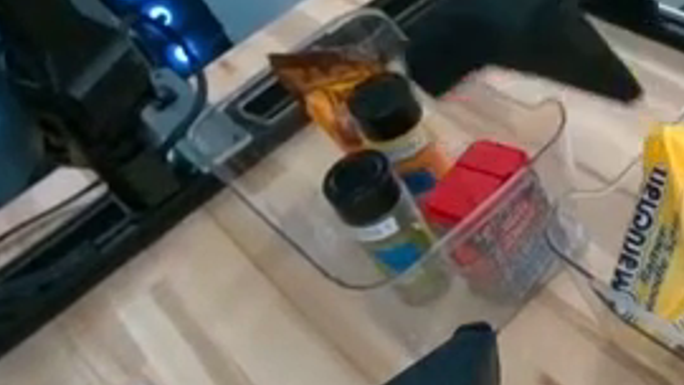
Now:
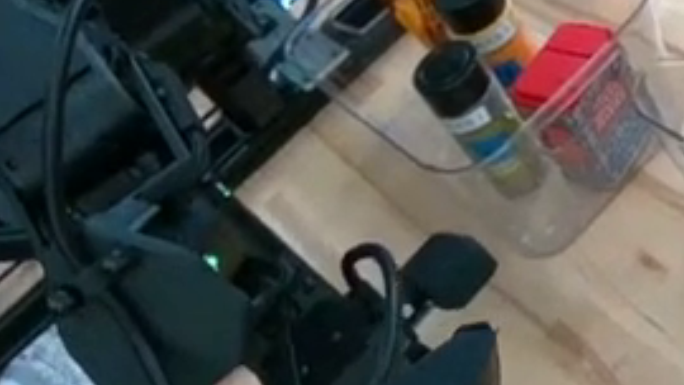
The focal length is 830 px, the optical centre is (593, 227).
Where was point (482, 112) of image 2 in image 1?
[391, 222]
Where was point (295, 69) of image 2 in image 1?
[193, 150]
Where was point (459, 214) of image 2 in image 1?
[356, 315]
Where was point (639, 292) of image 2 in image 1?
out of view
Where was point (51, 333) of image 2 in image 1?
out of view
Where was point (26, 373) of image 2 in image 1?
out of view
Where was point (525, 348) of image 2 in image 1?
out of view
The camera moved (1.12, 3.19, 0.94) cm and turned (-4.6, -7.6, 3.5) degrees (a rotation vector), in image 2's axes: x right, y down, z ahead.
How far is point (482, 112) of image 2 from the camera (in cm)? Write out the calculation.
In image 1: (391, 222)
Lens distortion: small
Corrected for the turn = (391, 222) rotated by (4.6, 7.6, -3.5) degrees = (502, 165)
Parallax in y = 165 - 112 = 53 px
Pixels from centre = 165 - 227 = -62 px
Depth = (focal length × move down - pixels from centre × move ahead) / parallax = (830 × 3.19 - (-62) × 0.94) / 53 = (2647.7 - (-58.28)) / 53 = 2705.98 / 53 = 51.1 cm
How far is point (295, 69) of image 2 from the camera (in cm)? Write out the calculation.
In image 1: (193, 150)
Lens distortion: small
Corrected for the turn = (193, 150) rotated by (4.6, 7.6, -3.5) degrees = (313, 108)
Parallax in y = 108 - 69 = 39 px
Pixels from centre = 108 - 227 = -119 px
Depth = (focal length × move down - pixels from centre × move ahead) / parallax = (830 × 3.19 - (-119) × 0.94) / 39 = (2647.7 - (-111.86)) / 39 = 2759.56 / 39 = 70.8 cm
